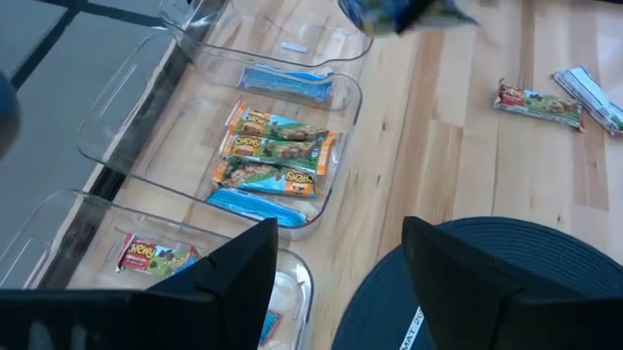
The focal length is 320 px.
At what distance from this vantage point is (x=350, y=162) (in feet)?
1.32

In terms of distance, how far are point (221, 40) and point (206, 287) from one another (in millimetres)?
502

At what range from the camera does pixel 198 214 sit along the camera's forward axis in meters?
0.38

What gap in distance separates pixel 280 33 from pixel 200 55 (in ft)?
0.42

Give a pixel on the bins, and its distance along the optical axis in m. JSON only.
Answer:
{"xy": [335, 97], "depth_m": 0.443}

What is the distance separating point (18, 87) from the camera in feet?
5.11

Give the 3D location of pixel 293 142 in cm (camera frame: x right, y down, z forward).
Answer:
(-2.4, -4.4, 38.5)

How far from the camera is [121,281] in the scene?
0.35 metres

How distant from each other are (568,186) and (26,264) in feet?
2.08

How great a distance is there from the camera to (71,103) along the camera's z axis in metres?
1.51

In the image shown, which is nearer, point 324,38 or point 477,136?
point 477,136

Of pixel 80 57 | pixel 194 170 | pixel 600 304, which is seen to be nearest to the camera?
pixel 600 304

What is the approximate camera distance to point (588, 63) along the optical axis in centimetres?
46.1

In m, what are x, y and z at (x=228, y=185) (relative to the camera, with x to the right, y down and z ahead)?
(-0.100, 0.008, 0.371)

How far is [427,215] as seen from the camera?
375mm

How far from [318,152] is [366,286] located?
0.16 metres

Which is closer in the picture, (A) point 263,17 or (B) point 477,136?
(B) point 477,136

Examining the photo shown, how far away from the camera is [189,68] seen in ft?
1.53
